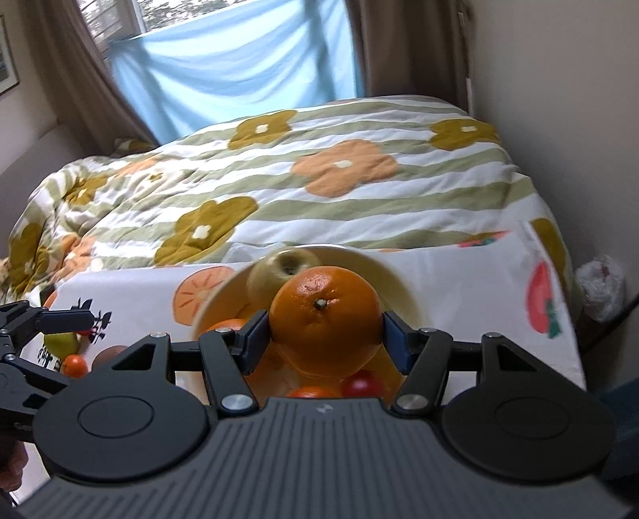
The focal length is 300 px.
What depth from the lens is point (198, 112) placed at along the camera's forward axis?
1.412m

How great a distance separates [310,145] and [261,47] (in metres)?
0.766

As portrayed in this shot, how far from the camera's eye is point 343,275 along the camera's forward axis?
132mm

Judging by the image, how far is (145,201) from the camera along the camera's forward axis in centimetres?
90.2

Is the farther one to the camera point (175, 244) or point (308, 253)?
point (175, 244)

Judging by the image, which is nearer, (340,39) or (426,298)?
(426,298)

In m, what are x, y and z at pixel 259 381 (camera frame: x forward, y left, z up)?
(0.218, 0.051, -0.109)

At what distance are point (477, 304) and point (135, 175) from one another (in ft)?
4.037

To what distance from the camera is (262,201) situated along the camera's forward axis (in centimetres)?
73.6

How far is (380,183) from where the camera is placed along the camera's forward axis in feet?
2.322

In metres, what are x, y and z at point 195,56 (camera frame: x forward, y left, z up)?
(1.199, 0.655, 0.979)

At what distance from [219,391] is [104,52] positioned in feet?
6.303

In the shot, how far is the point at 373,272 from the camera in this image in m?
0.261

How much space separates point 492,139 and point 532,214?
1.208ft

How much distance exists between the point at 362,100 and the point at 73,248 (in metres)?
1.249

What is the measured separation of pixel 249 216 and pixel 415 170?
16.98 inches

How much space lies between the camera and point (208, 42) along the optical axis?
3.786 ft

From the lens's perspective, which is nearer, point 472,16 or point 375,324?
point 375,324

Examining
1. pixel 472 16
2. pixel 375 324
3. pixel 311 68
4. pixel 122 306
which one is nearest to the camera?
pixel 375 324

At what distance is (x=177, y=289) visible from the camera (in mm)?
326

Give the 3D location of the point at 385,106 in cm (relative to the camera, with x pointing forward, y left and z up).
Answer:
(100.5, -23.0, 52.2)

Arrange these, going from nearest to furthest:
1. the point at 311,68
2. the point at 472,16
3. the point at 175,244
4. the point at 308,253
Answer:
the point at 308,253, the point at 175,244, the point at 472,16, the point at 311,68

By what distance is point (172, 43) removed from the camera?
1125mm
